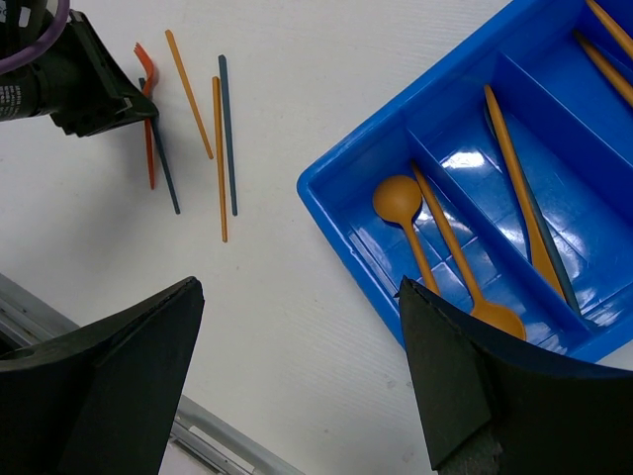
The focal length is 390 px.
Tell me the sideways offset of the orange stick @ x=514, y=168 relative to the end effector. Right by 15.4 cm
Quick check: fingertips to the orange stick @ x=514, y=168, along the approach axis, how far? 14.5 cm
